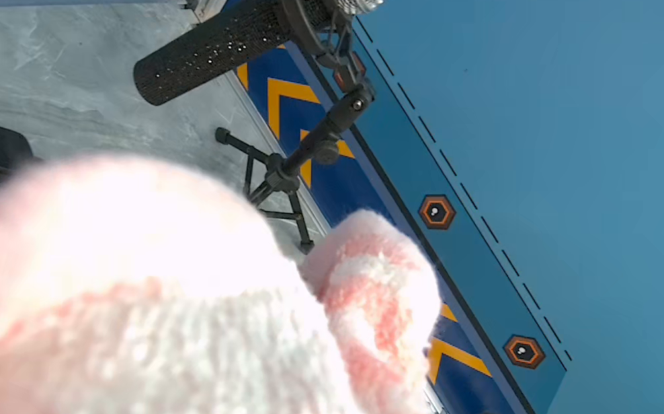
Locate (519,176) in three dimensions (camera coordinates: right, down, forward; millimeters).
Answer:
(201, -27, 513)

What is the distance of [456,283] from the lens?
0.59m

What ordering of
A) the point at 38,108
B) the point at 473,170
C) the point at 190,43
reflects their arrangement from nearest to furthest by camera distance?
the point at 190,43, the point at 38,108, the point at 473,170

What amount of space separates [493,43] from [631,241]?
0.23m

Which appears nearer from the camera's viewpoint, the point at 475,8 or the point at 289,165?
the point at 289,165

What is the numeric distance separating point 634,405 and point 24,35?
739 millimetres

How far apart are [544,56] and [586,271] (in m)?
0.22

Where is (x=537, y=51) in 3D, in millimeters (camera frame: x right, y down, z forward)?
(197, -138, 476)

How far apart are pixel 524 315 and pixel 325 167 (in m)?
0.32

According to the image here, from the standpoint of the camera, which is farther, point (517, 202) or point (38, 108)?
point (517, 202)

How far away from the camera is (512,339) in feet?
1.86

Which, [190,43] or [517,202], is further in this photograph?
[517,202]

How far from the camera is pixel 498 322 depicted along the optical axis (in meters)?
0.57

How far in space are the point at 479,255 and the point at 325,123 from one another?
0.914 ft

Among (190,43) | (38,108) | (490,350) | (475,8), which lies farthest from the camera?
(490,350)

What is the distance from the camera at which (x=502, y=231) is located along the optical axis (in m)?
0.54

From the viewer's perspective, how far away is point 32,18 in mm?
437

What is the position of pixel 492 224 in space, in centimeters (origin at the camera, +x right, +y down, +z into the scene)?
(18.5, 2.3, 54.3)

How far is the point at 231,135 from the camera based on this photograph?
1.695 ft

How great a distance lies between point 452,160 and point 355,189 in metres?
0.14

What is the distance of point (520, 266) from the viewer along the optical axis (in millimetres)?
538

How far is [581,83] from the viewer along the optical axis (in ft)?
1.52

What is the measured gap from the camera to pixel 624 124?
17.92 inches
